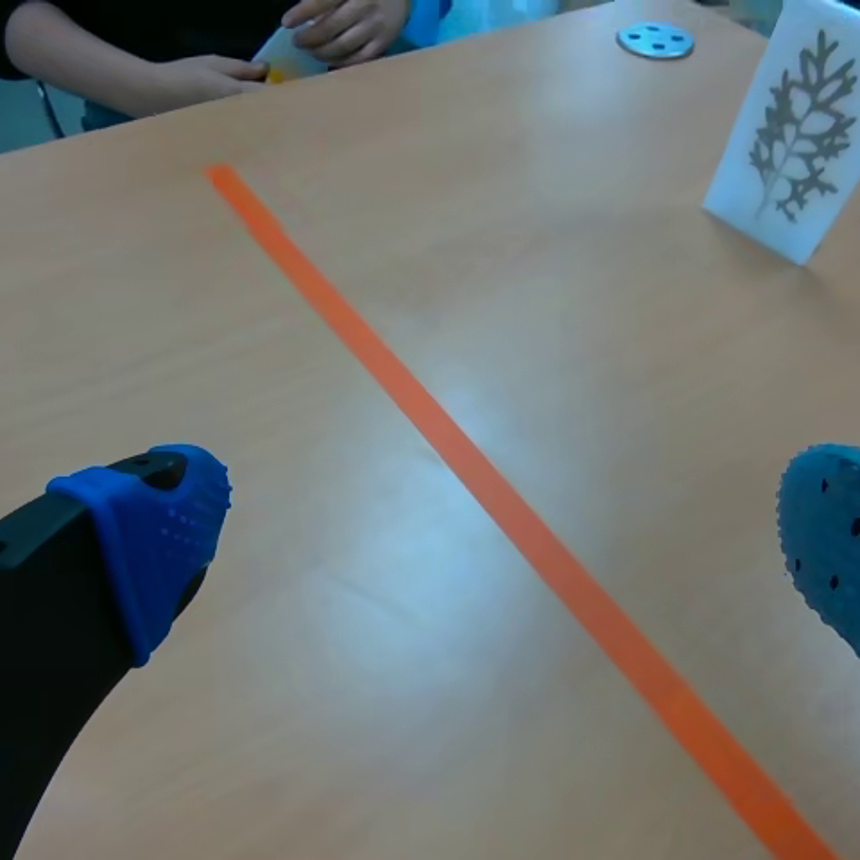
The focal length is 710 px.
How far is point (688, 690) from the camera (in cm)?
30.3
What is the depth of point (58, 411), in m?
0.378
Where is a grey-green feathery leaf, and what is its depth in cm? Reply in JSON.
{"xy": [801, 129], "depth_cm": 45.0}
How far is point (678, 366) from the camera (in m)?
0.422
